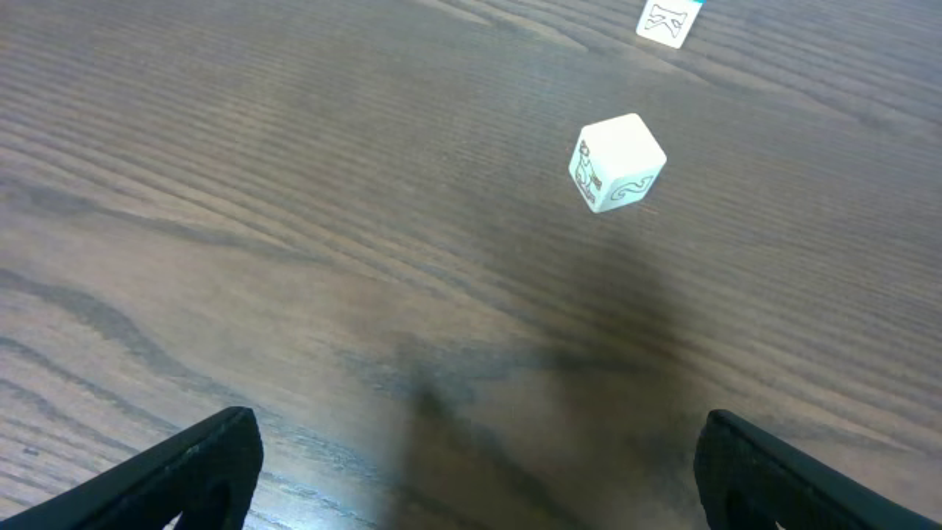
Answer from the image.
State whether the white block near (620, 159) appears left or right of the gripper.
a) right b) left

a)

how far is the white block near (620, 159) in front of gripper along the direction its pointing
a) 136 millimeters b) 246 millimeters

a)

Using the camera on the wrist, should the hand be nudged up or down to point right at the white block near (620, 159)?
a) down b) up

b)

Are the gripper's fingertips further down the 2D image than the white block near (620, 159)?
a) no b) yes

b)

